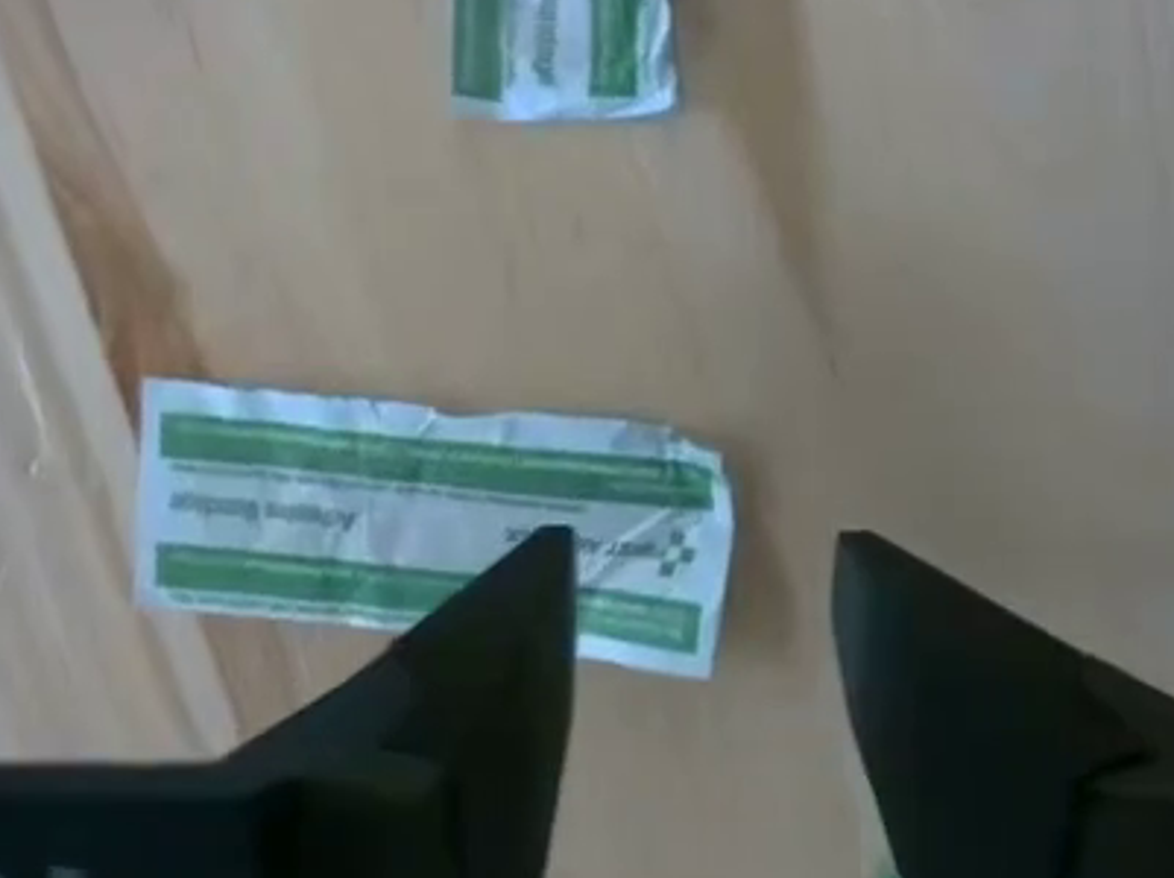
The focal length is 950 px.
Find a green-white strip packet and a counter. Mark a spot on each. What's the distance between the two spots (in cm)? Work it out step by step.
Green-white strip packet: at (431, 519), depth ≈ 15.2 cm
Counter: at (1096, 235), depth ≈ 13.6 cm
Offset in the image plane ≈ 10.8 cm
Depth offset = 15.2 − 13.6 = 1.6 cm
Distance = √(offset in the image plane² + depth offset²) = √(10.8² + 1.6²) = 10.9 cm
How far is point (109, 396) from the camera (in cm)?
15.8
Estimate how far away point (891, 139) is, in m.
0.139
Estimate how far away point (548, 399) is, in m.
0.148
